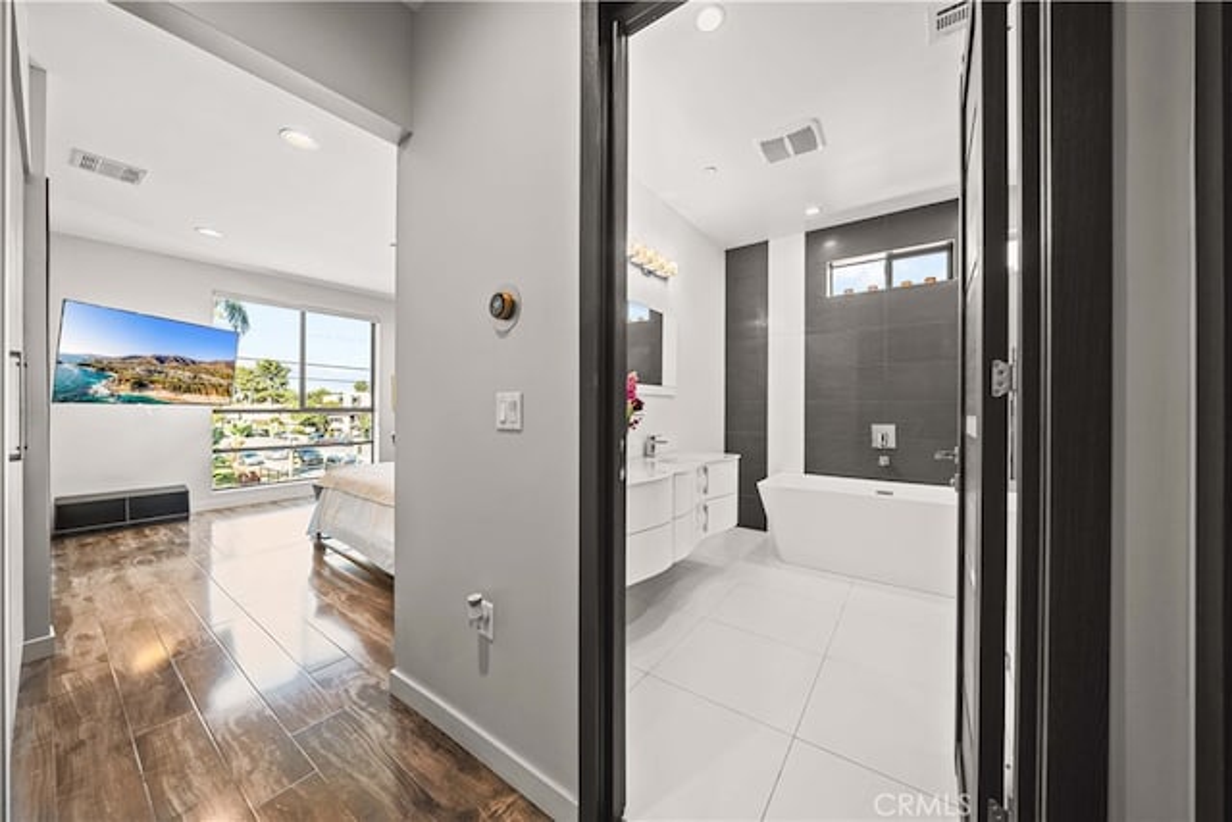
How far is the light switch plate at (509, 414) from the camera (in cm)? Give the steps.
Opposite edges: (509, 391), (509, 431)
Physical span ≈ 12.2 cm
Span in the image = 431 - 391 = 40 px
Focal length ≈ 460 px
Depth = focal length × physical span / span in the image = 460 × 12.2 / 40 = 140.3 cm
